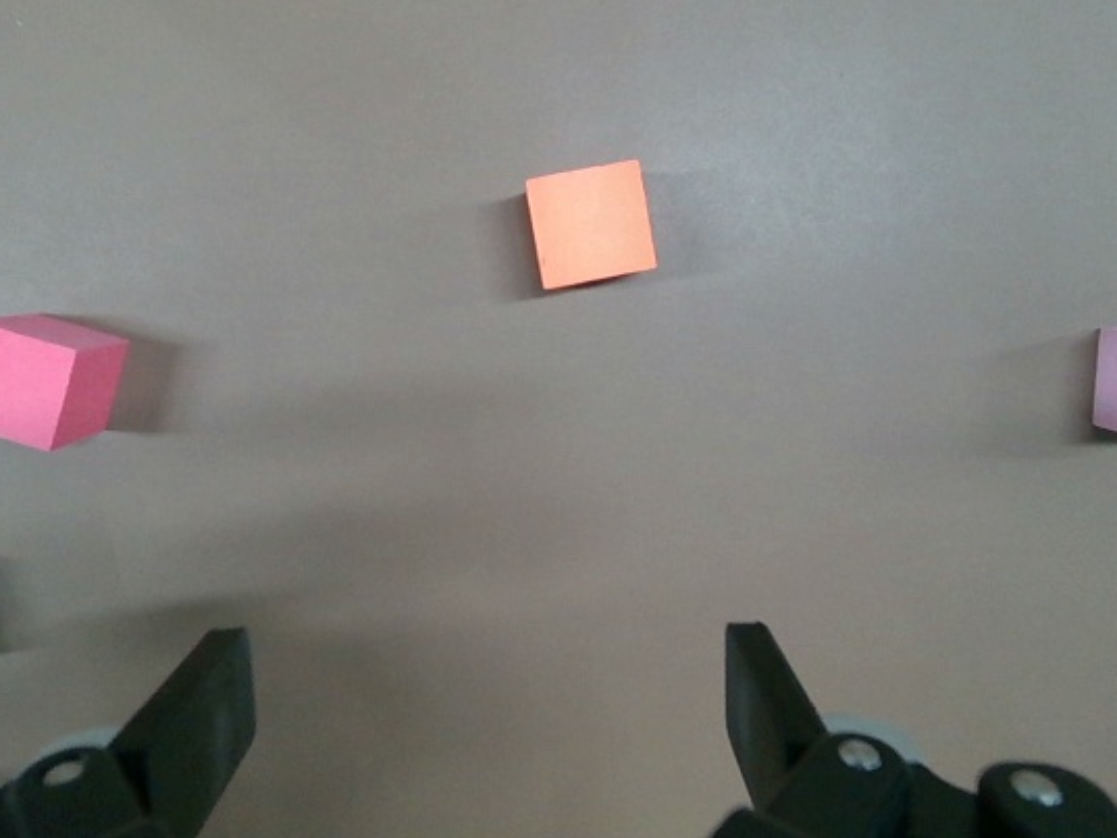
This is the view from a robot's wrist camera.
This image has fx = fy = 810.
- Would the test x > width / 2 evaluate to true for the deep pink block seen at (38, 375)?
= no
- If the orange block seen at (589, 213) and the deep pink block seen at (38, 375) swapped places, which one would move leftward in the picture, the deep pink block seen at (38, 375) or the orange block seen at (589, 213)?
= the orange block
